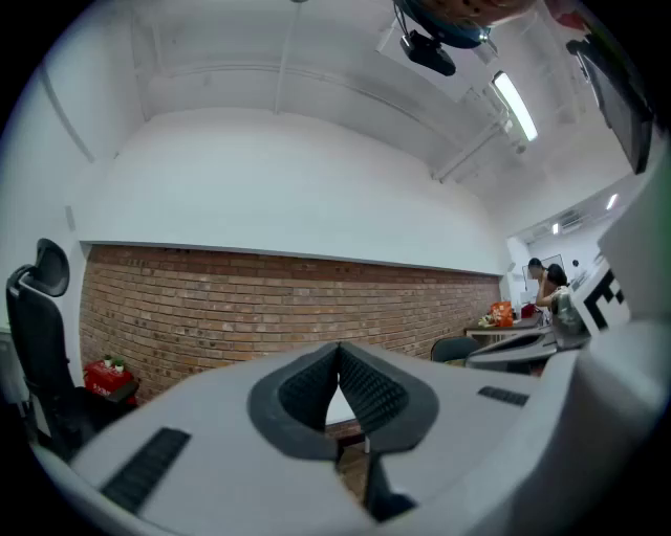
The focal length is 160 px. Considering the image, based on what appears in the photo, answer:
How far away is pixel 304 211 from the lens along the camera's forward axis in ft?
3.36

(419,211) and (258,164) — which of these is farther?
(419,211)

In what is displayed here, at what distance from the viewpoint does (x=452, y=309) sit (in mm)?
1455

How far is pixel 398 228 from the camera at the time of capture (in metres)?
1.28

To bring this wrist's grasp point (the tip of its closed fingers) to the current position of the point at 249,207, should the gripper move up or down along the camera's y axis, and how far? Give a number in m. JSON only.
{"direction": "up", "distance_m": 0.424}

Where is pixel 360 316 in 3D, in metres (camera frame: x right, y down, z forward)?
(0.176, 0.367, 1.097)

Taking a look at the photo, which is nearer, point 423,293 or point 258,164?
point 258,164

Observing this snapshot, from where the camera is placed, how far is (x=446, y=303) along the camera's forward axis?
56.79 inches

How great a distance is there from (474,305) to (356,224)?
1.91 m

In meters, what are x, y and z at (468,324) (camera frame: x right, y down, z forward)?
(1.581, 0.698, 1.497)

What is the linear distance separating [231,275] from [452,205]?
103.45 inches

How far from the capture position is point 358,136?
1.54 meters

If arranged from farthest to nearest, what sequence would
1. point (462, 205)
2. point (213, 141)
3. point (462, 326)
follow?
point (462, 205)
point (462, 326)
point (213, 141)

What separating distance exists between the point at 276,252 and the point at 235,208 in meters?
0.40

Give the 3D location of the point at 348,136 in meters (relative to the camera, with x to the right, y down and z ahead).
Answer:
(0.146, -1.462, 1.485)

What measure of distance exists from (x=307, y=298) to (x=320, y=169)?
1.04m

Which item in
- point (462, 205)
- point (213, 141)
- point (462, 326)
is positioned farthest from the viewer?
point (462, 205)

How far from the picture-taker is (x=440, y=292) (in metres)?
1.45

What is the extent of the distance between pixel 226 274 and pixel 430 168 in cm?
283.1

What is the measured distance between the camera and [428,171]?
74.24 inches

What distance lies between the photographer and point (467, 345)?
3.332ft

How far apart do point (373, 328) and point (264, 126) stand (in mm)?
2061

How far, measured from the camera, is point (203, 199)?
0.81m

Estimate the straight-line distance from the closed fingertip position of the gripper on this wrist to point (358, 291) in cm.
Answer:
105.9

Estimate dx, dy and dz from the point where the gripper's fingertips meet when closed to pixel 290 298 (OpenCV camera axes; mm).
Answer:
(-295, 160, 870)

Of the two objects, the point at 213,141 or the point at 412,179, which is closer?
the point at 213,141

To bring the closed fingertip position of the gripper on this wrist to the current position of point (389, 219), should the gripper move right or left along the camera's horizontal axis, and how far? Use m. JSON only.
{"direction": "right", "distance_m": 0.450}
